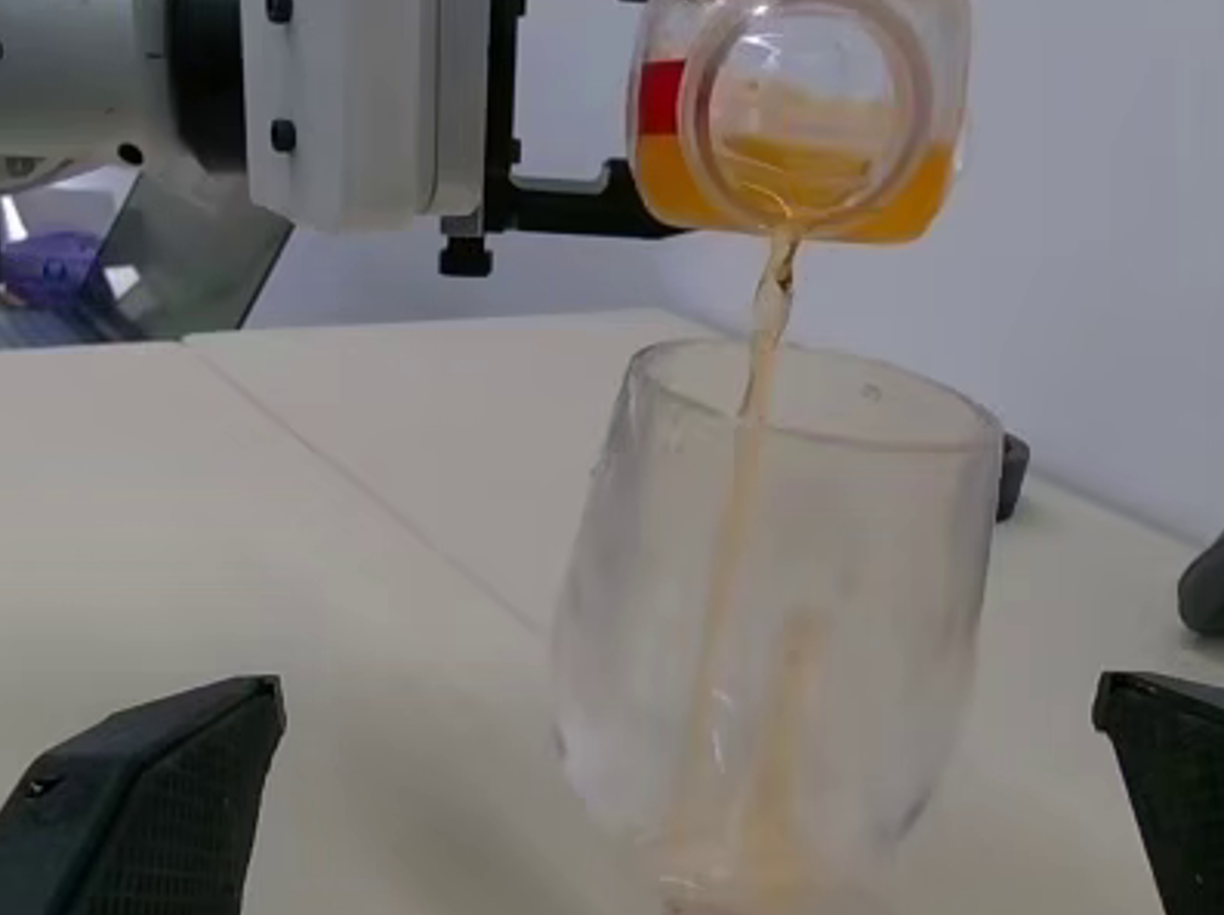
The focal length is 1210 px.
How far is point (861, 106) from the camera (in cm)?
20.0
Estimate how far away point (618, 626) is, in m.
0.198
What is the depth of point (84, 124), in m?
0.246
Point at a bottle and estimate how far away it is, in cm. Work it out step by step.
Location: (803, 84)
Edges: (630, 83), (962, 113)
Span in pixels = sqrt((962 - 630)**2 + (113 - 83)**2) = 333 px
Real span ~ 5.6 cm
Depth = focal length * real span / span in pixels = 1210 * 5.6 / 333 = 20.3 cm
